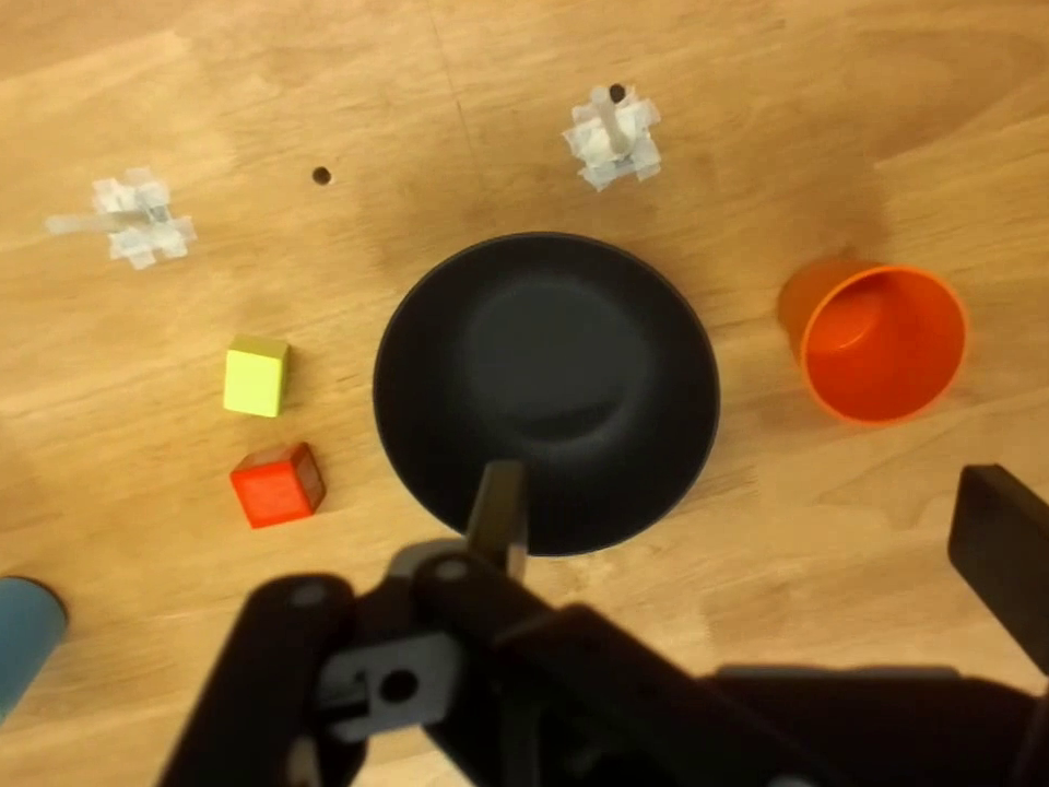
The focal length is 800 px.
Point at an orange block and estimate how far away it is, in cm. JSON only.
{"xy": [277, 490], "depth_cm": 44.6}
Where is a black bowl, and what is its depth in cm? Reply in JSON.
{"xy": [540, 361], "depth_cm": 45.2}
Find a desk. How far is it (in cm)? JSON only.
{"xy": [802, 100], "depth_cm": 40.9}
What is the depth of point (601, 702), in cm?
8.3
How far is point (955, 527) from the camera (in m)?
0.16
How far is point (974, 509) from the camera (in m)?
0.15
